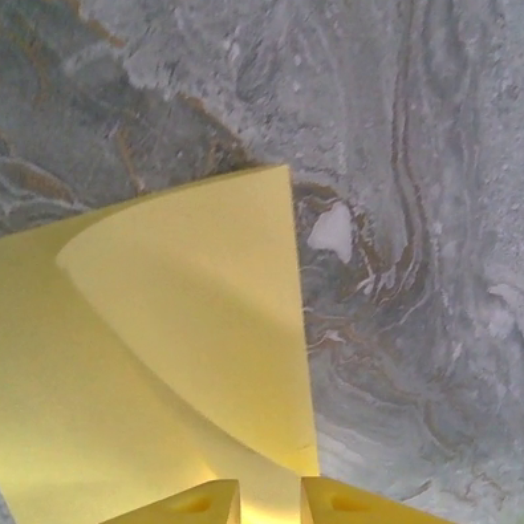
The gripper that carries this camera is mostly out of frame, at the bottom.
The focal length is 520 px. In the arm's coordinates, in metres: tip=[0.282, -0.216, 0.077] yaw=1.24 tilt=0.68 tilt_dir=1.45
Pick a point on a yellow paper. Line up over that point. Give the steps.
Yellow paper: pixel (118, 348)
Going straight down, the gripper lands at: (127, 388)
Gap right in the picture ≈ -0.001 m
Gap up in the picture ≈ 0.012 m
Picture right, in the arm's axes = (cos(yaw), sin(yaw)) = (cos(1.24), sin(1.24)) = (0.325, 0.946)
Picture up, in the arm's axes = (-sin(yaw), cos(yaw)) = (-0.946, 0.325)
Move = gap right × picture right + gap up × picture up = -0.001 × (0.325, 0.946) + 0.012 × (-0.946, 0.325) = (-0.012, 0.003) m
Goal = tip + move = (0.282, -0.216) + (-0.012, 0.003) = (0.270, -0.213) m
Length of the move = √((-0.012)² + 0.003²) = 0.012 m
Lined up to begin with (within 0.02 m)? 0.012 < 0.02, so yes
